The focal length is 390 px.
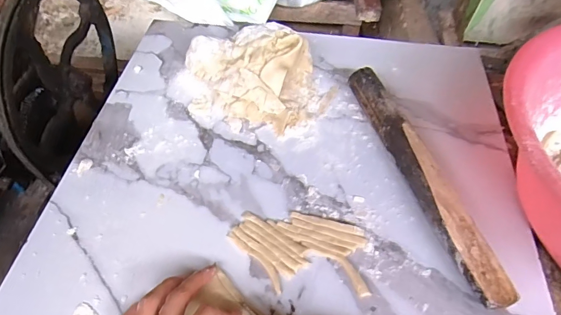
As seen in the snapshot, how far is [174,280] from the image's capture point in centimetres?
32.2

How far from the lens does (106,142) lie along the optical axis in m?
0.454

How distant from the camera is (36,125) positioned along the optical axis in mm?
489

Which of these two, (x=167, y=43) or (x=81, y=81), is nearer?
(x=81, y=81)

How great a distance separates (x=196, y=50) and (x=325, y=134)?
7.98 inches

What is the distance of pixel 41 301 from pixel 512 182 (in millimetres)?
486

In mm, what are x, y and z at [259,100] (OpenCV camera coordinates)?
(-27, -68, 479)

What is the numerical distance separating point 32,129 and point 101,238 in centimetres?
21.6

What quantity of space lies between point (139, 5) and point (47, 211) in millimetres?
827

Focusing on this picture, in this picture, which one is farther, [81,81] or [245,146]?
[81,81]

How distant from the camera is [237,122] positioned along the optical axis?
48.4cm

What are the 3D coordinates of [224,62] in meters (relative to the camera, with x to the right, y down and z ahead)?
(-0.072, -0.118, 0.499)

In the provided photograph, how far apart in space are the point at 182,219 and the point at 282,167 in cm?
12.6

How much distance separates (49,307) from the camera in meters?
0.321

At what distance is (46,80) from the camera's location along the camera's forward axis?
1.584 feet

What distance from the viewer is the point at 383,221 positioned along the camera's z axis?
40.4 centimetres

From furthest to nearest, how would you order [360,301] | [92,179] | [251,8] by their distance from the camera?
[251,8] → [92,179] → [360,301]

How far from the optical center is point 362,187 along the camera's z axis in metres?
0.430

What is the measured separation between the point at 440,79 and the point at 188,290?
0.441 meters

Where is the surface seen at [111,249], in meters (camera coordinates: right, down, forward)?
(-0.167, 0.090, 0.363)

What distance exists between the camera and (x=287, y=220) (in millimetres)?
394

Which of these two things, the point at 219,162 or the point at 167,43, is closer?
the point at 219,162

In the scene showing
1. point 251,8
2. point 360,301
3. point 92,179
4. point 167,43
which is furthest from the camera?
point 251,8
